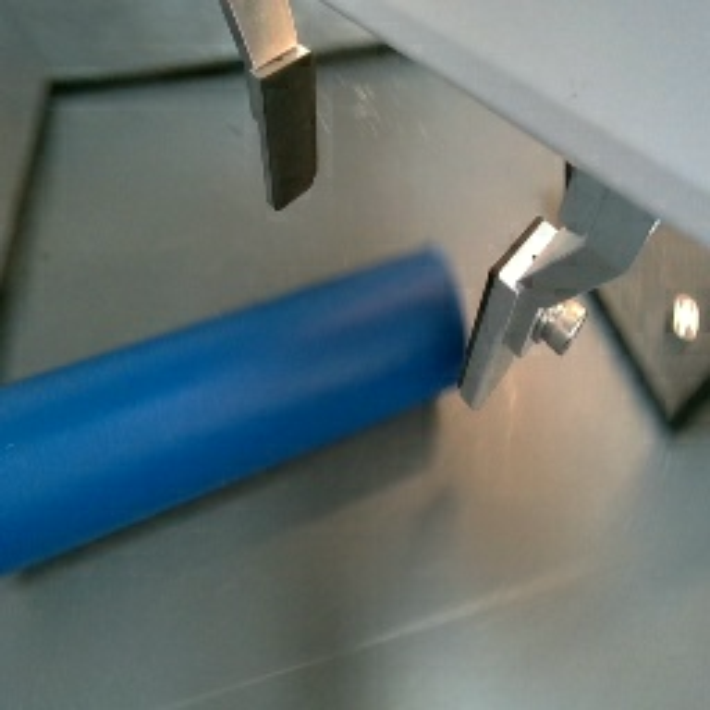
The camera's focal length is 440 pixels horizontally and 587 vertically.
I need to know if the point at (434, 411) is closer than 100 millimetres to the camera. No
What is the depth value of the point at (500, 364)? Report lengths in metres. 0.126 metres
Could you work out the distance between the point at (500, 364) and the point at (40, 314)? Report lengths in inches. 7.1 inches
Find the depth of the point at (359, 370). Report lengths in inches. 5.1 inches
